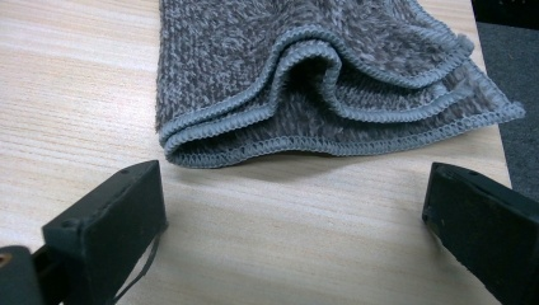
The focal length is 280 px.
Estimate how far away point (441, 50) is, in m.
0.106
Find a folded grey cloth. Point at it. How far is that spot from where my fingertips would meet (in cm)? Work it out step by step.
Where the fingertips would meet: at (290, 168), depth ~ 11.2 cm
Folded grey cloth: at (318, 76), depth ~ 8.7 cm
Ahead = object depth - fingertip depth = 8.7 - 11.2 = -2.5 cm
Right of the fingertips ~ 0.7 cm
Down from the fingertips ~ -3.0 cm
Distance = sqrt(ahead**2 + right**2 + down**2) = sqrt((-2.5)**2 + 0.7**2 + (-3.0)**2) = 4.0 cm
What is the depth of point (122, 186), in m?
0.065
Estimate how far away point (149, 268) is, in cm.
8.9
